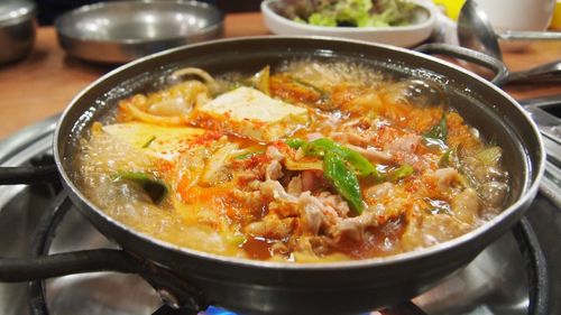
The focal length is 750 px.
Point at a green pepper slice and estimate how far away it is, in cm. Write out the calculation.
Location: (343, 181)
Edges: (325, 153), (361, 212)
Size in the image = sqrt((361 - 325)^2 + (212 - 153)^2) = 69 px
Real size ≈ 3.3 cm
Depth = focal length * real size / size in the image = 750 * 3.3 / 69 = 35.9 cm
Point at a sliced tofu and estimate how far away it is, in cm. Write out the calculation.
Location: (254, 114)
Edges: (199, 108), (307, 121)
Size in the image = sqrt((307 - 199)^2 + (121 - 108)^2) = 109 px
Real size ≈ 6.4 cm
Depth = focal length * real size / size in the image = 750 * 6.4 / 109 = 44.0 cm
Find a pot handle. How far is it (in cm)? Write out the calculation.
Location: (469, 57)
Edges: (421, 45), (507, 73)
Size in the image = sqrt((507 - 421)^2 + (73 - 45)^2) = 90 px
Real size ≈ 5.3 cm
Depth = focal length * real size / size in the image = 750 * 5.3 / 90 = 44.2 cm
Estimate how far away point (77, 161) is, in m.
0.39
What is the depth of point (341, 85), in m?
0.47
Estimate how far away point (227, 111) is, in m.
0.44
